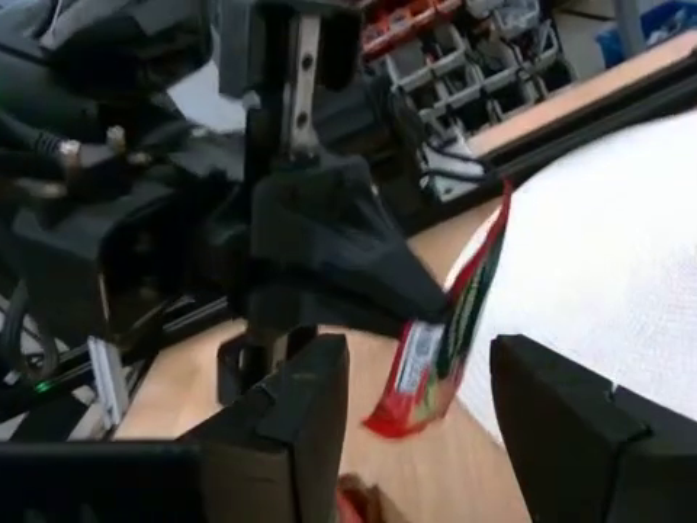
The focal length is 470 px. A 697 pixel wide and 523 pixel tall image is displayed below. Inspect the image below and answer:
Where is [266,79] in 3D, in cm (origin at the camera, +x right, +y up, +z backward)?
(-2.7, 6.1, -15.8)

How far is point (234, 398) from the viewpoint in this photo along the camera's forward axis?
0.213 m

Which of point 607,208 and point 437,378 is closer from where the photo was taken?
point 437,378

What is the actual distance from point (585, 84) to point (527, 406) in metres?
0.602

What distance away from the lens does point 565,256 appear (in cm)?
34.2

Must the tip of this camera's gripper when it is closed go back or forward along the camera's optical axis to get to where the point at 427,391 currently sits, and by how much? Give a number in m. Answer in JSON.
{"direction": "forward", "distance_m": 0.041}

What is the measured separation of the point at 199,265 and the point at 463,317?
10.4 cm

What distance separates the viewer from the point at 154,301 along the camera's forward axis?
18.0cm

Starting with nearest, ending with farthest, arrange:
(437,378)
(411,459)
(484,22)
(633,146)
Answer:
(437,378) → (411,459) → (633,146) → (484,22)

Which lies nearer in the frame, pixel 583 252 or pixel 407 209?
pixel 583 252

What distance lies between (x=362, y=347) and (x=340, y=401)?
30.7 cm

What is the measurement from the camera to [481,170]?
474 mm

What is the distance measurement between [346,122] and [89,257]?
12.43 inches

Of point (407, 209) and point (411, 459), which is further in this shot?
point (407, 209)

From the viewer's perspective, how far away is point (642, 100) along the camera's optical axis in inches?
17.26

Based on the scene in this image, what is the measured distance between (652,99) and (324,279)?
1.392ft

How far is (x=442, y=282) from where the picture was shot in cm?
40.3

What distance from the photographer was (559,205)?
39.4 centimetres

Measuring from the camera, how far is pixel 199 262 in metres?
0.187

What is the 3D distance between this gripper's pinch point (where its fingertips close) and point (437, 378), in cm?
4.9

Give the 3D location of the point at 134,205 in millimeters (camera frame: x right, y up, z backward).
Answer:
(-72, 19, -161)

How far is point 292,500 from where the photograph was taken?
0.193 feet

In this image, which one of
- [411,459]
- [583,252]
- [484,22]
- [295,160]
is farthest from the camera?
[484,22]

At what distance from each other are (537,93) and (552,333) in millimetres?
1891

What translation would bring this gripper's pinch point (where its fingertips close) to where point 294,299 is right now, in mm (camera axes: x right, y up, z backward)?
(-37, 4, -74)

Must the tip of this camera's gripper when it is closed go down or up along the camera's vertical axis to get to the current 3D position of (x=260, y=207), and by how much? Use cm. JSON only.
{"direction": "up", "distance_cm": 3.7}

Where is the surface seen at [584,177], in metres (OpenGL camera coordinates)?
(0.212, 0.075, -0.407)
